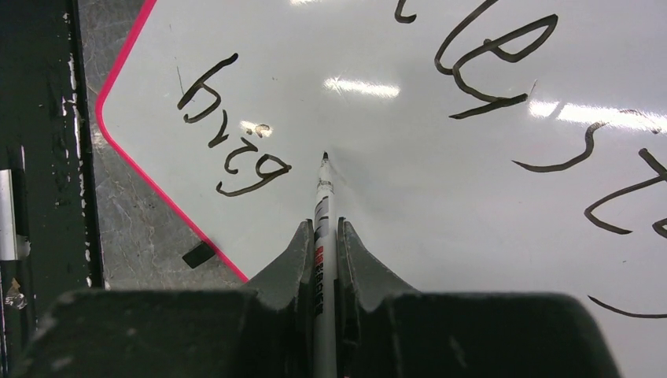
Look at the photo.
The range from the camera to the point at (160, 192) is 25cm.
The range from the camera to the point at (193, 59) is 21cm.
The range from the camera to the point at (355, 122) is 19cm.
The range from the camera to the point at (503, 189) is 18cm.
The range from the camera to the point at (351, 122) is 19cm.
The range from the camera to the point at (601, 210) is 17cm.
